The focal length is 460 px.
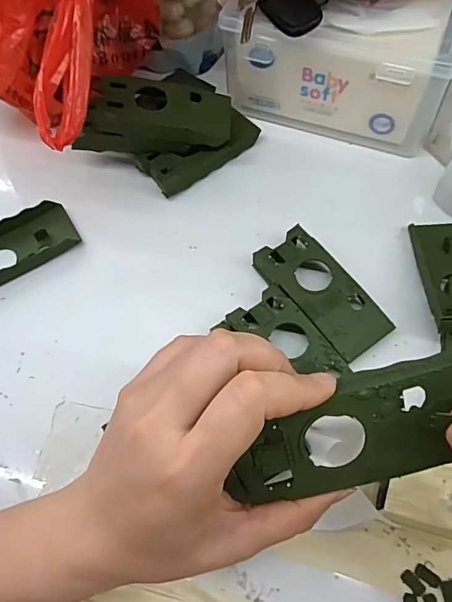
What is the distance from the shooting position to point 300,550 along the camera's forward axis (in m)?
0.265

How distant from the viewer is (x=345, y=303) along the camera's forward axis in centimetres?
32.6

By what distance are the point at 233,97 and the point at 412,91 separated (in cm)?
15.2

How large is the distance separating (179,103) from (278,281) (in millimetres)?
170

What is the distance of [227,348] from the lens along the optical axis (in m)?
0.172

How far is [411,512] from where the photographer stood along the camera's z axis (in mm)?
244

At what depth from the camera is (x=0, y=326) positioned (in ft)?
1.145

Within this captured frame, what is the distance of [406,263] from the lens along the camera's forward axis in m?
0.358

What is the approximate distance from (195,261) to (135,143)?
4.35 inches

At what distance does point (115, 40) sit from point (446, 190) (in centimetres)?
29.1

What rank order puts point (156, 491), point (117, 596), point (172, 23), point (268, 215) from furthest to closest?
point (172, 23) > point (268, 215) > point (117, 596) > point (156, 491)

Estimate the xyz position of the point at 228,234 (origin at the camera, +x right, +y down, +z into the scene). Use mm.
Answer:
(1, -53, 380)

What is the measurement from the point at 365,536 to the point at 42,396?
0.233 m

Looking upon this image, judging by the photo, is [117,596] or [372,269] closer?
[117,596]

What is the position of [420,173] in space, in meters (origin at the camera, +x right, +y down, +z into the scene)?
(0.162, -0.104, 0.397)

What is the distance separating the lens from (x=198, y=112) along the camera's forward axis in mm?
387

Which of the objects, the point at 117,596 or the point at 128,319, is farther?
the point at 128,319

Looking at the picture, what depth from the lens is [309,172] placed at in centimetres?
40.6

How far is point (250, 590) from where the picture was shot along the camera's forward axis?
25.5cm

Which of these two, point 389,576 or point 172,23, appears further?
point 172,23

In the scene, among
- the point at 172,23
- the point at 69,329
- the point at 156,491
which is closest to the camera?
the point at 156,491

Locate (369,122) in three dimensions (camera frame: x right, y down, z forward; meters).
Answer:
(0.119, -0.146, 0.399)

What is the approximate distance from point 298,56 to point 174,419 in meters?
0.314
